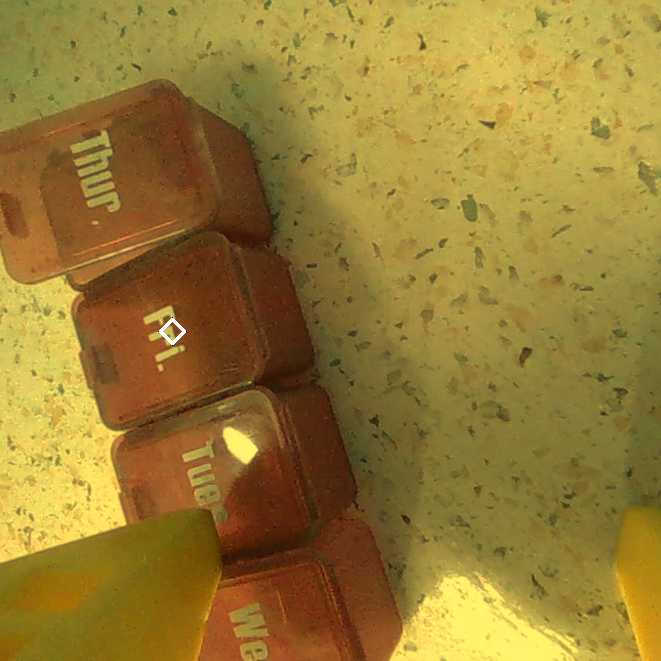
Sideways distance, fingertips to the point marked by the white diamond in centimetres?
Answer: 4.4 cm left.
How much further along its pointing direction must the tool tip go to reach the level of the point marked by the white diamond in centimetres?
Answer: 1.9 cm.
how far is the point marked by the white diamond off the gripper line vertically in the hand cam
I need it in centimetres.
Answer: 3.0 cm up.
